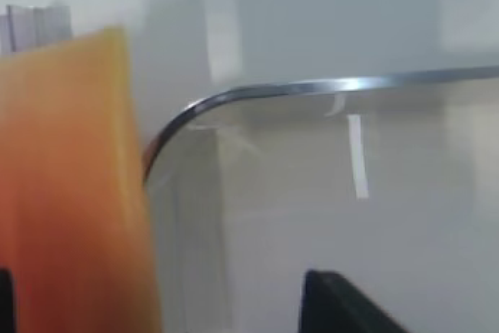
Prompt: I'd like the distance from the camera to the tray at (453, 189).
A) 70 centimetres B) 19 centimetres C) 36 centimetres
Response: B)

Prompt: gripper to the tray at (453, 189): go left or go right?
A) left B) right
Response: B)

